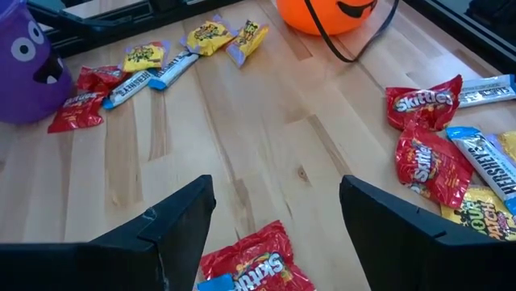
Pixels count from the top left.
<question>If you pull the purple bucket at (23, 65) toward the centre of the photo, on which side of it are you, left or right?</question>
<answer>right</answer>
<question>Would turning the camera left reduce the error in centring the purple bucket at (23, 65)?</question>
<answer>yes</answer>
